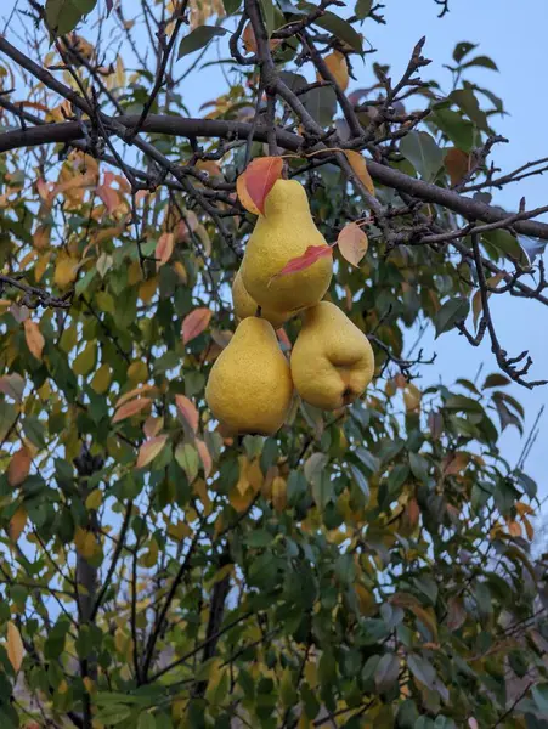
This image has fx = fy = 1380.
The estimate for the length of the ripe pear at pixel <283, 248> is 3.8 inches.
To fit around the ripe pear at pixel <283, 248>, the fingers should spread 2.5 inches.
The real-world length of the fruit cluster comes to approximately 7.6 inches.
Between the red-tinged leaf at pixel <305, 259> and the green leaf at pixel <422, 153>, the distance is 13.6 inches.
